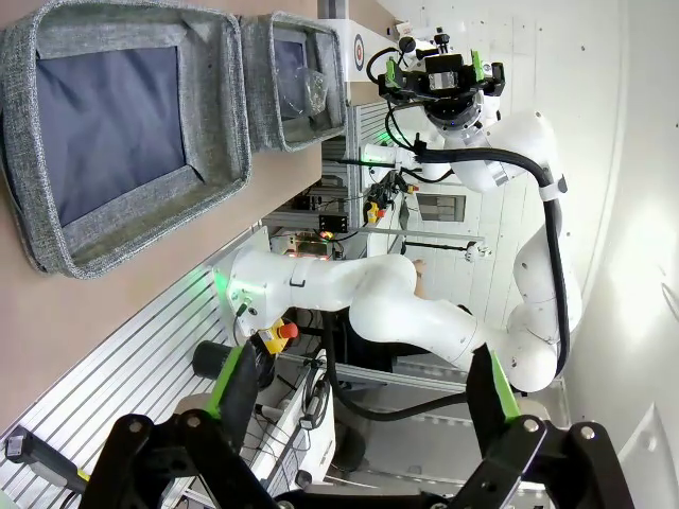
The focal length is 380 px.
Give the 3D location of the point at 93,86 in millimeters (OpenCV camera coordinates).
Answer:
(-242, -170, 291)

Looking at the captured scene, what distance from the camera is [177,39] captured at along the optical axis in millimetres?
377

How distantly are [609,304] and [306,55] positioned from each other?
316.4 cm

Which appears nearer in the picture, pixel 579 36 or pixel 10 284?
pixel 10 284

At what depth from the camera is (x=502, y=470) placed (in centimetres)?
7.4

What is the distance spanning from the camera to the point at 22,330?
0.26m

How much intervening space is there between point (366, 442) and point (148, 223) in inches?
121.17

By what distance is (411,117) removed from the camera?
278.9 cm

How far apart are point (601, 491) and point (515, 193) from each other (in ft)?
11.46

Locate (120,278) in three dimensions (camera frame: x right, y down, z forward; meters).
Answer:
(-0.246, 0.019, 0.377)

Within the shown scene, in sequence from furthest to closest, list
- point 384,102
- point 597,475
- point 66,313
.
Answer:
point 384,102 > point 66,313 > point 597,475

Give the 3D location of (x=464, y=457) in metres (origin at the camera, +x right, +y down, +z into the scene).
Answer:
(0.992, 1.614, 2.774)

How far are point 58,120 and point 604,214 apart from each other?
3752 millimetres

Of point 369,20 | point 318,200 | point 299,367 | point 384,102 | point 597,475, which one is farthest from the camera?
point 318,200

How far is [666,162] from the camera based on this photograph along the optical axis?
188.3 centimetres

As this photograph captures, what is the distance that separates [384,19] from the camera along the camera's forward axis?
205.4cm

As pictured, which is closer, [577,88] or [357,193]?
[357,193]

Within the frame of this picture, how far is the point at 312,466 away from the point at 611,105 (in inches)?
134.24

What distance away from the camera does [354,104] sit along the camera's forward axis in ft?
5.49

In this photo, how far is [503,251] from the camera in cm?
344.0

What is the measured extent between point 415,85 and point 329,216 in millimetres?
1535

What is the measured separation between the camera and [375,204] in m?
2.01

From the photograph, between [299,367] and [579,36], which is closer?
[299,367]
